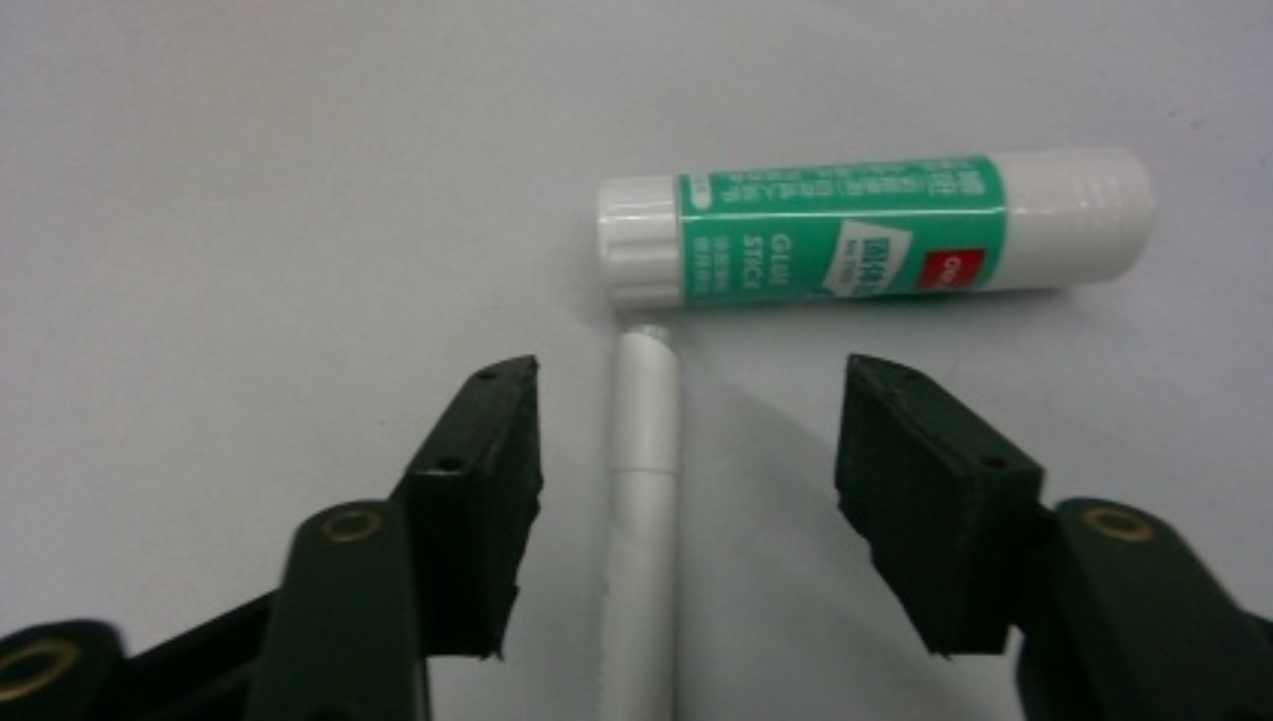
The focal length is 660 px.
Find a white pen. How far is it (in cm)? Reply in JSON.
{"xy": [638, 608], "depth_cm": 11.0}
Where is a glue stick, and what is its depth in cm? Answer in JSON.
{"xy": [1001, 220], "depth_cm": 11.3}
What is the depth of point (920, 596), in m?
0.076
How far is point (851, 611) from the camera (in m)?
0.117
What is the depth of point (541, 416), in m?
0.132
